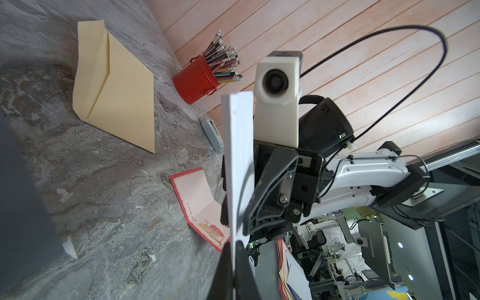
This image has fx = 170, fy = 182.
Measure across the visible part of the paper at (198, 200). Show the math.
Physical size ≈ 15.9 cm
Edge pixels: (187, 171), (218, 250)
Apparent size = √((218 - 187)² + (250 - 171)²) = 85 px
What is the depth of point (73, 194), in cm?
17.2
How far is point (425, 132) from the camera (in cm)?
63.7
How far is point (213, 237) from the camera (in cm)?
30.9
